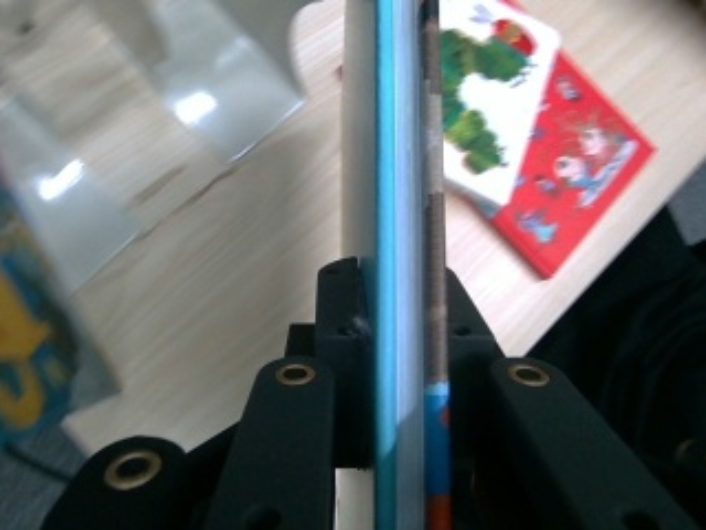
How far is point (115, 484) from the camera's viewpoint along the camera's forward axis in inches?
2.13

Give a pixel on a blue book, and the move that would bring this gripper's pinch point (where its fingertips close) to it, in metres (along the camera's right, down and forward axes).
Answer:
(391, 166), offset (0.000, -0.023, -0.037)

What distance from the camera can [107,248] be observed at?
0.335m

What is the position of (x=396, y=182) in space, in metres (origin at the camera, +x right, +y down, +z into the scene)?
(0.007, -0.013, 0.076)

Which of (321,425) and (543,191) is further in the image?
(543,191)

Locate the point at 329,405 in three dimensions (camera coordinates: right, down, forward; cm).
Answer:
(-0.3, 1.9, 6.6)

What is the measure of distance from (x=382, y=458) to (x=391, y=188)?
1.60 inches

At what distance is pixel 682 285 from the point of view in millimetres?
534

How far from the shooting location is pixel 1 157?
1.081 feet

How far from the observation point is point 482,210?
39.9cm

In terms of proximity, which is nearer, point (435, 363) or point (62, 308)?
point (435, 363)

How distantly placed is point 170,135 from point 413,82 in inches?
12.81

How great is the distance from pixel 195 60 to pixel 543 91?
301 millimetres

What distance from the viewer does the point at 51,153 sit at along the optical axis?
0.338m

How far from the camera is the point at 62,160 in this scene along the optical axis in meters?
0.339

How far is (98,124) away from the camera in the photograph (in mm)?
349

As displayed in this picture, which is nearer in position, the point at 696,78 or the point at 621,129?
the point at 621,129

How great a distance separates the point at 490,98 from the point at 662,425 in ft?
1.078
